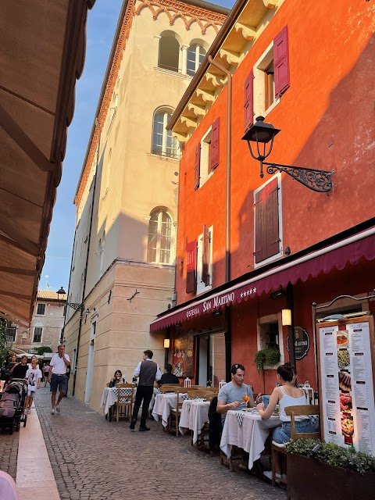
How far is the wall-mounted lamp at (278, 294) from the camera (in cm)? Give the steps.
Edges: (269, 298), (285, 291)
Real size ≈ 29.5 cm
Apparent size = √((285 − 269)² + (298 − 291)²) = 17 px
Focal length ≈ 440 px
Depth = focal length × real size / apparent size = 440 × 29.5 / 17 = 763.5 cm
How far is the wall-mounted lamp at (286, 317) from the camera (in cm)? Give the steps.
Edges: (286, 309), (286, 326)
Real size ≈ 28.5 cm
Apparent size = 326 − 309 = 17 px
Depth = focal length × real size / apparent size = 440 × 28.5 / 17 = 737.6 cm
